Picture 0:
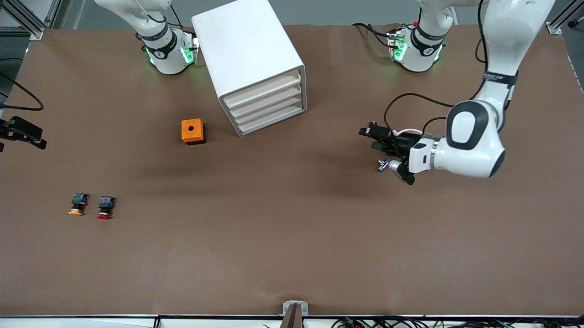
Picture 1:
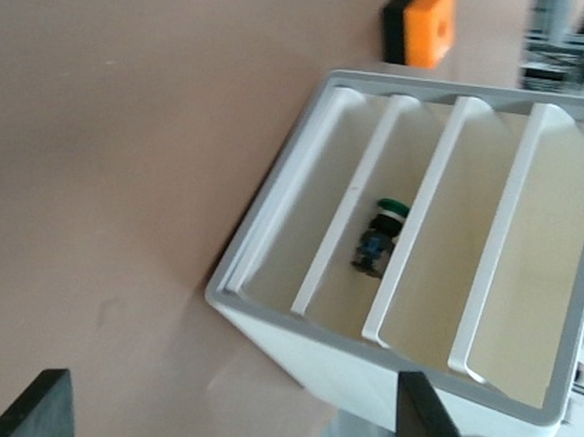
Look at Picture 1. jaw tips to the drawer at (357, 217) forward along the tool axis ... 366 mm
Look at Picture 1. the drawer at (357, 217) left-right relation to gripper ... right
